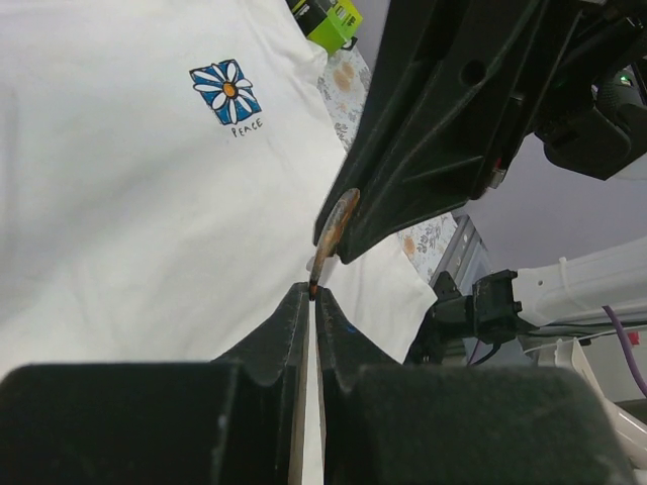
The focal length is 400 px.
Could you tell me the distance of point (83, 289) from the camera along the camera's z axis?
0.950 feet

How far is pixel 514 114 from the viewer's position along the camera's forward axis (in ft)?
0.54

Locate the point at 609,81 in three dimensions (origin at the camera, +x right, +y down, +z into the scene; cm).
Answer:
(16.9, -9.5, 22.5)

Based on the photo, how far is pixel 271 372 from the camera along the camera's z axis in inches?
2.79

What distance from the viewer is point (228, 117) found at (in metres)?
0.44

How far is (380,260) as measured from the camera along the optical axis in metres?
0.57

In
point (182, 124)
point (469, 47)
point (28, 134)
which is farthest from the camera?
point (182, 124)

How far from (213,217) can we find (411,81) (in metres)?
0.28

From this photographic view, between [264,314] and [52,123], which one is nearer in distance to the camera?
[52,123]

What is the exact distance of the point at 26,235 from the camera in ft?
0.90

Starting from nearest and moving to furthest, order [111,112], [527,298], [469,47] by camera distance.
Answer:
1. [469,47]
2. [111,112]
3. [527,298]

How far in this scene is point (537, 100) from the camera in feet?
0.54

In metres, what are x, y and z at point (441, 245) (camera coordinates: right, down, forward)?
(0.227, -0.002, 0.715)

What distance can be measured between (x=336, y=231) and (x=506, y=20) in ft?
0.30

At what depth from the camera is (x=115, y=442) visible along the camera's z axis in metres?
0.03

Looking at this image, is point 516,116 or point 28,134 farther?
point 28,134

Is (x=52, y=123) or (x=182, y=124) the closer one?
(x=52, y=123)

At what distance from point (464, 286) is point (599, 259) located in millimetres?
305

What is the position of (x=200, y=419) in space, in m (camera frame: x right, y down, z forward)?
(-0.009, 0.014, 0.031)

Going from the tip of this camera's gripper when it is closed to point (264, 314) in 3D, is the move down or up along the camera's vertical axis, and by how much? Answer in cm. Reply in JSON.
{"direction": "down", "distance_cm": 5.1}

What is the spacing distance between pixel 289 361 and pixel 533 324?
0.52 m

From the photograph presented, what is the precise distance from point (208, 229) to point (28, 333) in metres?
0.17

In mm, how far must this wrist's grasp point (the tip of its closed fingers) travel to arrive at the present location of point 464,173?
90

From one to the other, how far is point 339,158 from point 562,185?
0.44 m

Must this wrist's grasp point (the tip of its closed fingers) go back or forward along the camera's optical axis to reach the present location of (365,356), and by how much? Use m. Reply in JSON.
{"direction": "back", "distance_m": 0.068}

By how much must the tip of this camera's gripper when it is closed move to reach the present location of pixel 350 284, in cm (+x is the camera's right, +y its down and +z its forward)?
(4.5, 3.1, 35.5)

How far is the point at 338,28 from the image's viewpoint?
0.57 metres
